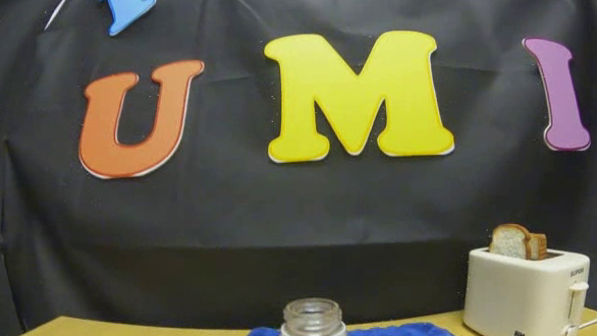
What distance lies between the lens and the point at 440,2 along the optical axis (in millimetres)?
596

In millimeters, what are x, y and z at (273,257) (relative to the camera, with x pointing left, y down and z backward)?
(41, 163, -508)

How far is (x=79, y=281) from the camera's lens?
20.84 inches

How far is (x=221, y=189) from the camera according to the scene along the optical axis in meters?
0.54

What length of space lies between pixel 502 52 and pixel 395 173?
40.8 cm

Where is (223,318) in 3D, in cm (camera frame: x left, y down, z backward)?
(13.4, 29.4, -50.2)

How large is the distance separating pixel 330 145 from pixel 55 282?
2.205 ft

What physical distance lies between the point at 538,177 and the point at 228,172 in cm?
58.8

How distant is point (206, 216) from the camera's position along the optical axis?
53.0 cm

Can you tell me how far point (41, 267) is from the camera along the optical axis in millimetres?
537

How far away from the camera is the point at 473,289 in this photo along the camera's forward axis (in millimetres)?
412

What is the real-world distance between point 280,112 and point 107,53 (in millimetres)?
486

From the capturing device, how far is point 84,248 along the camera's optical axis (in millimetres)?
533

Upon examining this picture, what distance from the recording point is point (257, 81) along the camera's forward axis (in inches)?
23.02

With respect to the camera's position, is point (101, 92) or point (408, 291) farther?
point (101, 92)

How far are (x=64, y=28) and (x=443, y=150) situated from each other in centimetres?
104.7

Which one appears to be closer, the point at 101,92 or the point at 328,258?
the point at 328,258

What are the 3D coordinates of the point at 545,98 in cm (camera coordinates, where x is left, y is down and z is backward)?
(-50.8, -19.3, -52.5)

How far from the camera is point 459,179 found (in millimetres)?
513

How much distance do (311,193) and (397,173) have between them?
149mm
